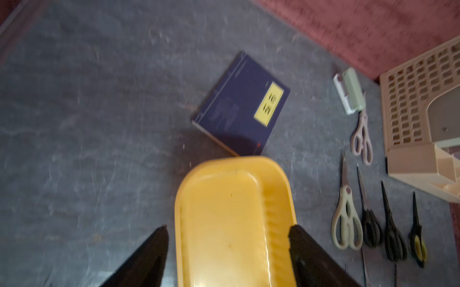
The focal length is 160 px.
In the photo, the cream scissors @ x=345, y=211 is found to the right of the gripper.
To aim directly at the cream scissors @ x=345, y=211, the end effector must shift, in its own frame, down.
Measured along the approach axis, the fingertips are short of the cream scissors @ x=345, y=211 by 18.1 cm.
